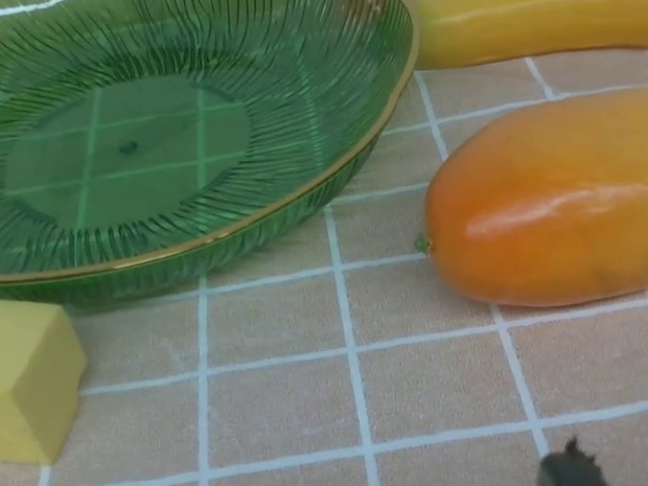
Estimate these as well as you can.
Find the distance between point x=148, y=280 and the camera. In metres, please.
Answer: 0.305
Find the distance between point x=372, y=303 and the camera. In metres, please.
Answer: 0.318
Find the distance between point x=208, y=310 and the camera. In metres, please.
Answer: 0.325
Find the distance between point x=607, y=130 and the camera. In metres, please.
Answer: 0.290
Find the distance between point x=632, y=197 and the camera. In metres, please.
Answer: 0.275
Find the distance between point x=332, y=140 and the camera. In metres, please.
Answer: 0.372
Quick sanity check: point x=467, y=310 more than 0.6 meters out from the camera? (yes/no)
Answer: no
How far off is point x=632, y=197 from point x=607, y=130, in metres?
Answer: 0.025
